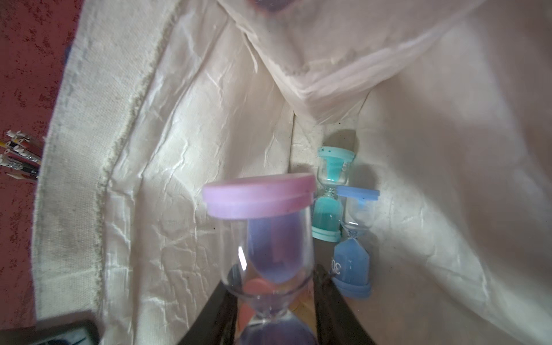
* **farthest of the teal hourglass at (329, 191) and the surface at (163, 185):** The teal hourglass at (329, 191).
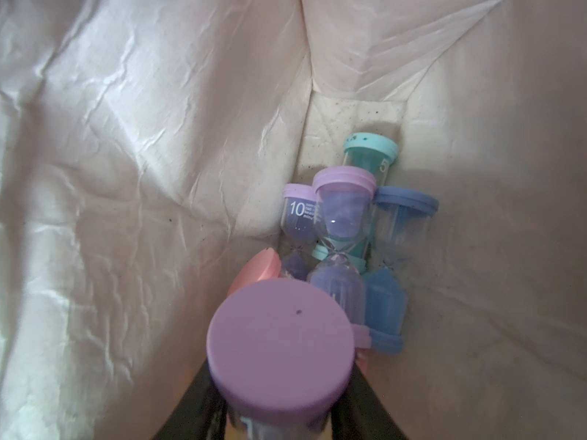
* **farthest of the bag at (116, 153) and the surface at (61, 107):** The bag at (116, 153).
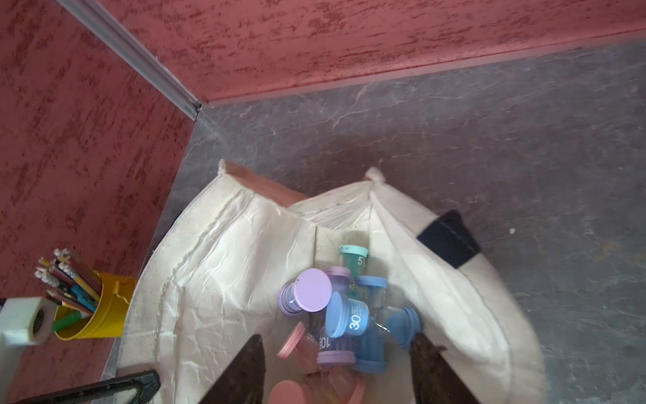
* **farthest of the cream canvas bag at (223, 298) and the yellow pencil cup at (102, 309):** The yellow pencil cup.
